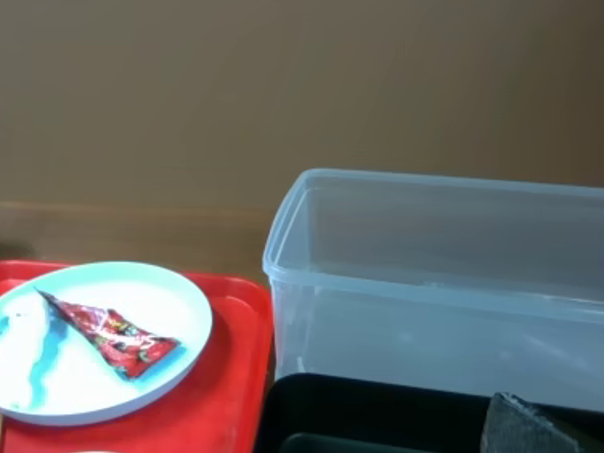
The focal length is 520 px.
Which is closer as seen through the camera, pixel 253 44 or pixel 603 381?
pixel 603 381

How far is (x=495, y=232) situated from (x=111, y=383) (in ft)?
1.054

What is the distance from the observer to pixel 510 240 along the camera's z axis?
1.474 feet

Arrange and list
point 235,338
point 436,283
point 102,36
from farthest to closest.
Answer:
point 102,36 > point 436,283 > point 235,338

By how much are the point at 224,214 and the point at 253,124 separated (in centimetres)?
11.2

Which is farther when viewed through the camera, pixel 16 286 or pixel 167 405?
pixel 16 286

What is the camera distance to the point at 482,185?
1.423 feet

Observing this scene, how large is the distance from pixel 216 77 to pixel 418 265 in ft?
0.961

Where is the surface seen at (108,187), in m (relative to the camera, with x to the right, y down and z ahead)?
(-0.243, -0.049, 0.628)

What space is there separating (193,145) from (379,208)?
255 mm

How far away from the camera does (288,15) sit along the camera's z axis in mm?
537

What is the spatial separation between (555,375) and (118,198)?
509 mm

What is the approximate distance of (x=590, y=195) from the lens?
1.400 ft

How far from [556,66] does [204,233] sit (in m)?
0.396

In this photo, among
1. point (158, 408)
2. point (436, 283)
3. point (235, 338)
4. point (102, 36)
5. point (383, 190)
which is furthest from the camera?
point (102, 36)

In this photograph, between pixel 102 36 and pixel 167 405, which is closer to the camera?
pixel 167 405

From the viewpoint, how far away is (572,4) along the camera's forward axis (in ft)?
1.724

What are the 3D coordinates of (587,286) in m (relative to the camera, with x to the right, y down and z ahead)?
(0.231, 0.049, 0.459)

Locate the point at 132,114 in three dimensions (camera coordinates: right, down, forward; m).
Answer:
(-0.198, -0.130, 0.587)

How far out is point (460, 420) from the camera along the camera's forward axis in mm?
313

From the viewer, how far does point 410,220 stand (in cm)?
45.3

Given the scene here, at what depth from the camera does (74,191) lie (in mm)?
633

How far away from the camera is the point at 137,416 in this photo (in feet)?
1.074
